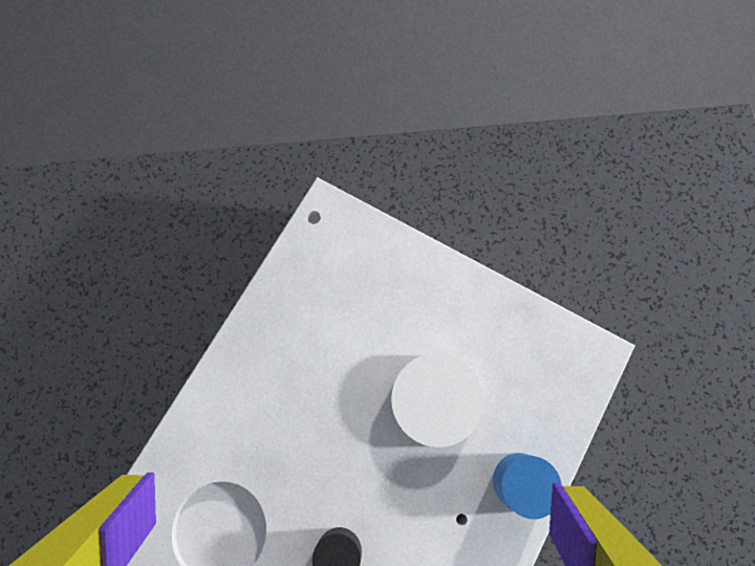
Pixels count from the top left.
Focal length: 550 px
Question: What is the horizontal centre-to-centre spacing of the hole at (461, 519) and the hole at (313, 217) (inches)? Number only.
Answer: 5.2

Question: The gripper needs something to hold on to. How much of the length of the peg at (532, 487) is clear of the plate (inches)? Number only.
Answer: 0.6

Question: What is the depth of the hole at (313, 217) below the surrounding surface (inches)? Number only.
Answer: 0.2

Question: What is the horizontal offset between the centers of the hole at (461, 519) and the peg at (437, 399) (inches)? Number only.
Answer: 1.7

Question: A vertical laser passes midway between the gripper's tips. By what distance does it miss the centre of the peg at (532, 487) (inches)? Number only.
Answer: 2.3

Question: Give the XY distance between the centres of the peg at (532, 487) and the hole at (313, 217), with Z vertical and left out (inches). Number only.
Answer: 5.2

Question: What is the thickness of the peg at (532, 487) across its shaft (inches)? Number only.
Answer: 0.8

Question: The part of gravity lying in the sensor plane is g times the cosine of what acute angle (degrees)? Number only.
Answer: 76

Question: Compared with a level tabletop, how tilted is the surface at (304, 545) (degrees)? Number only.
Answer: 0

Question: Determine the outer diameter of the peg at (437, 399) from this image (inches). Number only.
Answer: 1.3

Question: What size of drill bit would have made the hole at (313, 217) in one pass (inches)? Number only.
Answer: 0.2

